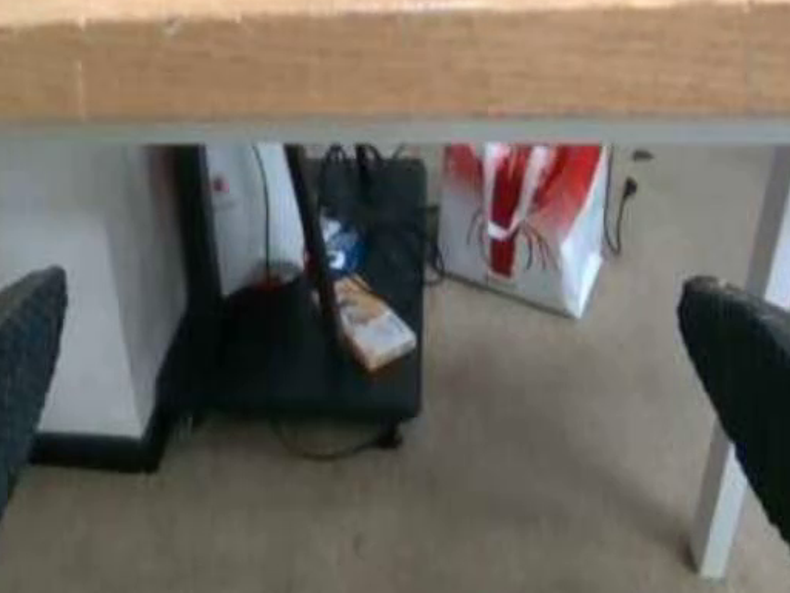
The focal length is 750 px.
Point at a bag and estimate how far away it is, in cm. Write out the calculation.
Location: (521, 224)
Edges: (439, 223), (602, 232)
Apparent size = √((602 − 439)² + (232 − 223)²) = 163 px
Real size ≈ 29.4 cm
Depth = focal length × real size / apparent size = 750 × 29.4 / 163 = 135.3 cm
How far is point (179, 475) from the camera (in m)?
1.139
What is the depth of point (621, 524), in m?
1.012
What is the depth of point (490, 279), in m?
1.405
